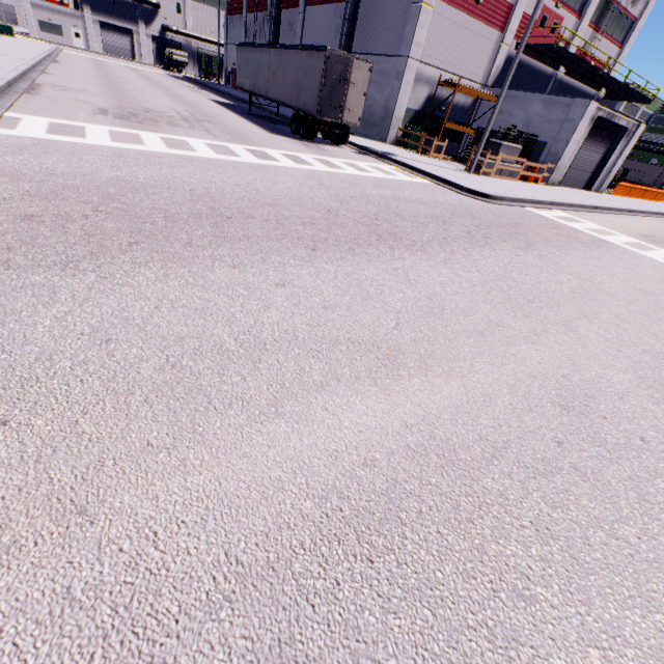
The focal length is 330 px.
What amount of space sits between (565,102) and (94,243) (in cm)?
2802

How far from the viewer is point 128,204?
571cm

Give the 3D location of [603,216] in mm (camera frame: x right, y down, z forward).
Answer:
(14428, -6152, 17656)

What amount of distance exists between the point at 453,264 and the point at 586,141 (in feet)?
82.2

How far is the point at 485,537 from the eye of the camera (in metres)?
2.26

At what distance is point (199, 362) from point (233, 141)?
512 inches

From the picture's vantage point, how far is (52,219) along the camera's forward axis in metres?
4.72

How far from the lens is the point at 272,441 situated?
8.30 ft

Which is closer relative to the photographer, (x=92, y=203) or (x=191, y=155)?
(x=92, y=203)

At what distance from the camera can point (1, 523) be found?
1785 mm

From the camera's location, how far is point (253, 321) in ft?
12.2

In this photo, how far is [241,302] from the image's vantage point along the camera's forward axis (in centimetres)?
398

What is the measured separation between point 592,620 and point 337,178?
11658 millimetres

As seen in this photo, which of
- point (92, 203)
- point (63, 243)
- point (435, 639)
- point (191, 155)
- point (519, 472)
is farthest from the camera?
point (191, 155)

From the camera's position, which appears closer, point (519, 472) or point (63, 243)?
point (519, 472)

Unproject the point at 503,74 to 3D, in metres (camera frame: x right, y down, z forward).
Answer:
(13.16, -19.77, 25.45)

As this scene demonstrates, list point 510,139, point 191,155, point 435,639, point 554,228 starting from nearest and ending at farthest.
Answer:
point 435,639
point 191,155
point 554,228
point 510,139

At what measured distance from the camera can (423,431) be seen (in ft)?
9.59

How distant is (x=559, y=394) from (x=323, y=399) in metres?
2.79

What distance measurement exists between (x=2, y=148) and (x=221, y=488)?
891 centimetres

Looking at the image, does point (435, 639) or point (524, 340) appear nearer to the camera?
point (435, 639)

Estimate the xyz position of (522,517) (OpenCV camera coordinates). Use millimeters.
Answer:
(1399, 1361, 2439)

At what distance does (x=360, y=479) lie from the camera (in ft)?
7.94
